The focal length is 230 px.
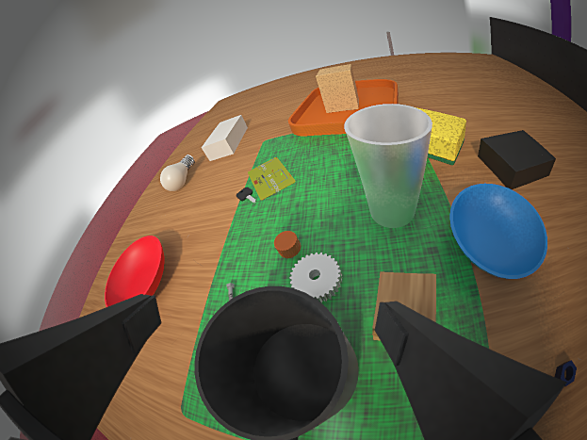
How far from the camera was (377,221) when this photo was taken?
22.4cm

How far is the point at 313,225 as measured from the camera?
252mm

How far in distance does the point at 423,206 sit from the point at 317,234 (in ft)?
0.388

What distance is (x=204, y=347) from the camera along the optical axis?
120 millimetres

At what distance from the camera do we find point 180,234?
1.067 feet

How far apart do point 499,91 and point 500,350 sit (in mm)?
544

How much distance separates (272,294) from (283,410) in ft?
0.328

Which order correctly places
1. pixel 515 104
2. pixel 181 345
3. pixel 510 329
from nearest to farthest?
pixel 510 329, pixel 181 345, pixel 515 104

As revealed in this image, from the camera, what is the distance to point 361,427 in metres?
0.114

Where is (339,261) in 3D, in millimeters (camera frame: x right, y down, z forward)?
(43, 39, 213)

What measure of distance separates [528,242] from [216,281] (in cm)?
32.6

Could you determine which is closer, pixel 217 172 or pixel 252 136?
pixel 217 172

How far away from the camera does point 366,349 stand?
0.154 m

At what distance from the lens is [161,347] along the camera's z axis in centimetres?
20.5

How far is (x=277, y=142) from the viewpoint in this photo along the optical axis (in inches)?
16.00

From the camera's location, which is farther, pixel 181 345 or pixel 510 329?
pixel 181 345

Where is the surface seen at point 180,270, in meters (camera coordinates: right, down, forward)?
(-0.147, 0.066, 0.274)
